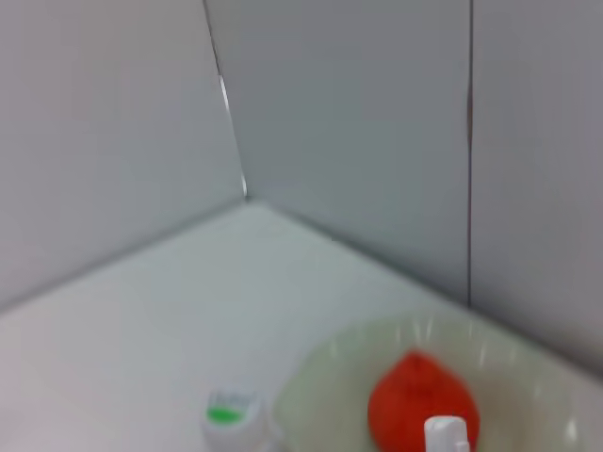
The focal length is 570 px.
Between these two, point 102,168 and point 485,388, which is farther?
point 102,168

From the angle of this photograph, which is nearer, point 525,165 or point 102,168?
point 525,165

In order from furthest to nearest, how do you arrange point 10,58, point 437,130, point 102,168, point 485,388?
1. point 102,168
2. point 10,58
3. point 437,130
4. point 485,388

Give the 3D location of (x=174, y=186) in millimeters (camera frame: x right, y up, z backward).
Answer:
(-191, 58, -818)

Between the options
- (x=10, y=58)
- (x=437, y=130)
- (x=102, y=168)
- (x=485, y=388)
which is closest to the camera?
(x=485, y=388)

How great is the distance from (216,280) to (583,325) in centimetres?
42.1

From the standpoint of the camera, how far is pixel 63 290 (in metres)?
0.753

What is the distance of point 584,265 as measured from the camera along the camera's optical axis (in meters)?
0.482

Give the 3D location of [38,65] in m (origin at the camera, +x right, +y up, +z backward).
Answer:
(-0.304, 0.183, -0.650)

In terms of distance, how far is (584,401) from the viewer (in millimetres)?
485

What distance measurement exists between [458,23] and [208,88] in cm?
41.3

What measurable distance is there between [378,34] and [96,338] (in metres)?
0.450

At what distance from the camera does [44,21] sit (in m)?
0.638

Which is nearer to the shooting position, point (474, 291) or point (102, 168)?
point (474, 291)

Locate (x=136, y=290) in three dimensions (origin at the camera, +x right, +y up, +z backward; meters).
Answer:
(-0.219, -0.080, -0.730)

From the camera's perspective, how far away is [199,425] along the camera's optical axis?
0.520m

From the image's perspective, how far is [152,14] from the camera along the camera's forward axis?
2.333 feet

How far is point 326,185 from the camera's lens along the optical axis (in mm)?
726

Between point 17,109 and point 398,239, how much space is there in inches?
18.04

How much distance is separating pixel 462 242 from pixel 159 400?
0.337 m

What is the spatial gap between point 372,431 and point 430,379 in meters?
0.062

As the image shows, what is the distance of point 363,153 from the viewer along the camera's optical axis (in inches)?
25.41

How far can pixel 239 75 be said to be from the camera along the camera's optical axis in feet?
2.524
